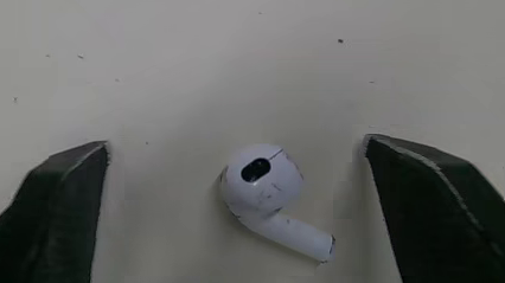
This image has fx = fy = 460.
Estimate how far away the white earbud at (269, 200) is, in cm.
9.8
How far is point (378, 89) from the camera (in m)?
0.10
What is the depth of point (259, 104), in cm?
10.5
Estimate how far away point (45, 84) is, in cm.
10.6
